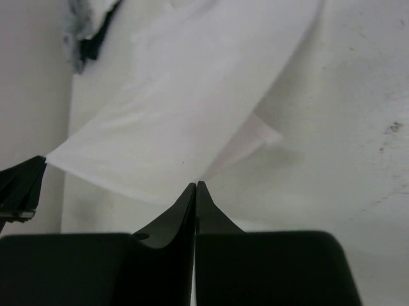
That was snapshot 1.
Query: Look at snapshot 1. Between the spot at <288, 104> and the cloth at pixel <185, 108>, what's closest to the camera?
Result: spot at <288, 104>
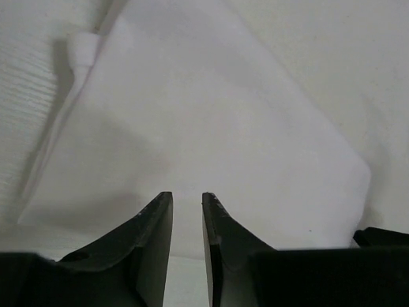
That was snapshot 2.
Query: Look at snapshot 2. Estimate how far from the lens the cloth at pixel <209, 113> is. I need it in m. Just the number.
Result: 0.214
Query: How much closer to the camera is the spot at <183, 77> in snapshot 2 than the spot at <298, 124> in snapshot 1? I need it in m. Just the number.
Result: 0.042
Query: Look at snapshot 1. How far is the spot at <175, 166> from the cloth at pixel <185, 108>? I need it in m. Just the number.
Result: 0.082
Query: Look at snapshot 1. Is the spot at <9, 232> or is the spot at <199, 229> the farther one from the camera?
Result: spot at <9, 232>
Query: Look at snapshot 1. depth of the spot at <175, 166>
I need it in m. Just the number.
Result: 0.352
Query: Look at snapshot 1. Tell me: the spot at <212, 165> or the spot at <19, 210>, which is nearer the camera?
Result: spot at <212, 165>
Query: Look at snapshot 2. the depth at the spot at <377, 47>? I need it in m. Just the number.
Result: 0.412
